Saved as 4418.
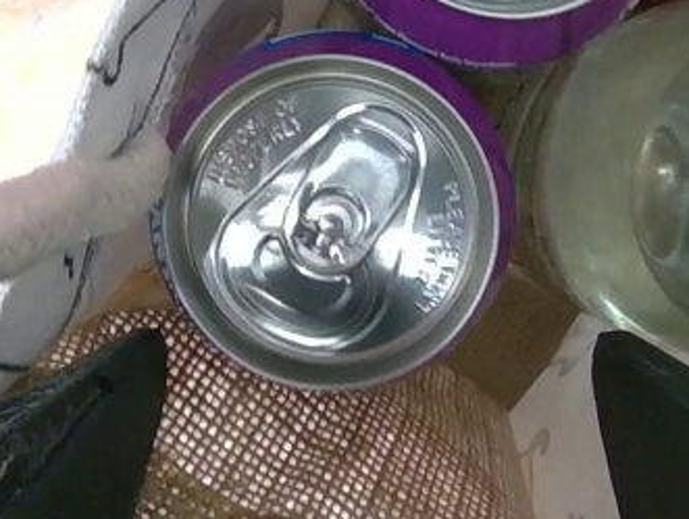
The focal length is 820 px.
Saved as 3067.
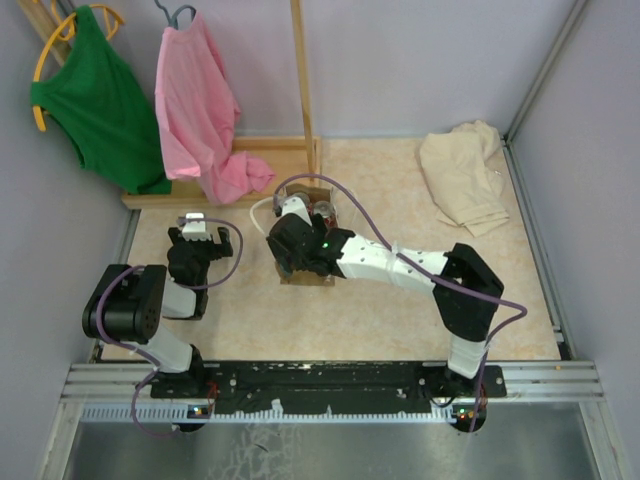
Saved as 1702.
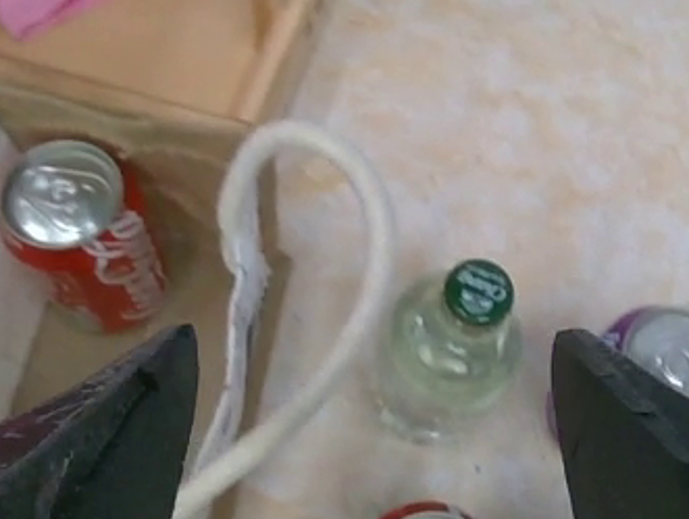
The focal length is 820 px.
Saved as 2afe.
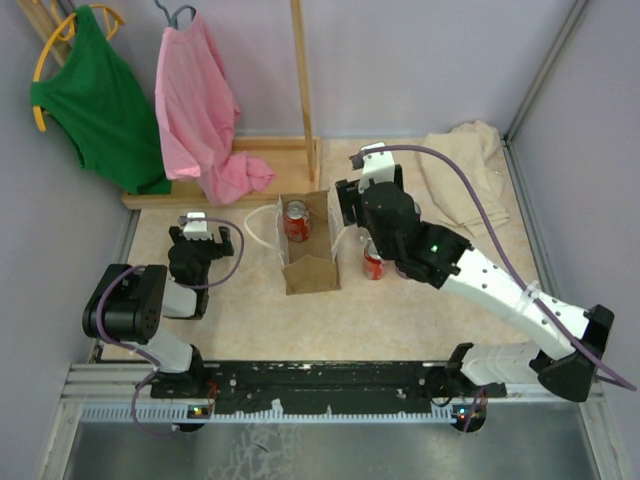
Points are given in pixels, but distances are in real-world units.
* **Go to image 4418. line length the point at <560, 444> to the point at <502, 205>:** 12.3 cm
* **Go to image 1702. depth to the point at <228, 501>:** 43.7 cm
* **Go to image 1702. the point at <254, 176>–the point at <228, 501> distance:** 20.7 cm
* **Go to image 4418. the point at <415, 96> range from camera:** 12.5 cm
